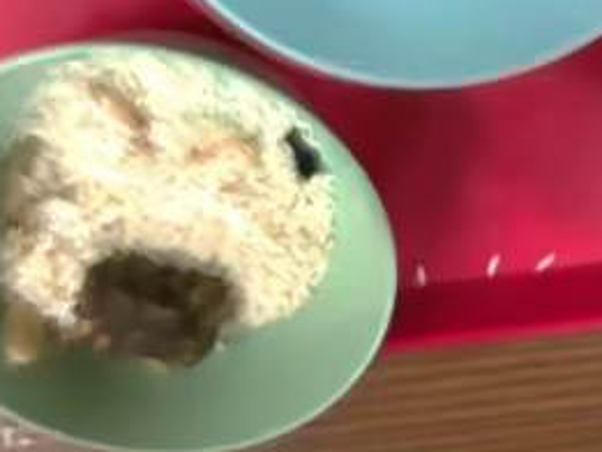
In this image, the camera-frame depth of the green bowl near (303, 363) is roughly 0.205 meters.
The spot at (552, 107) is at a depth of 0.203 meters.
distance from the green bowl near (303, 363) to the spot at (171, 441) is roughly 0.041 meters
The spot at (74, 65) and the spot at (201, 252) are 0.057 meters apart.
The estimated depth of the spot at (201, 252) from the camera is 0.206 meters.
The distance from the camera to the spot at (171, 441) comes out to 0.204 meters.
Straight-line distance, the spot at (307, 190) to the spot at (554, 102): 0.072 meters.
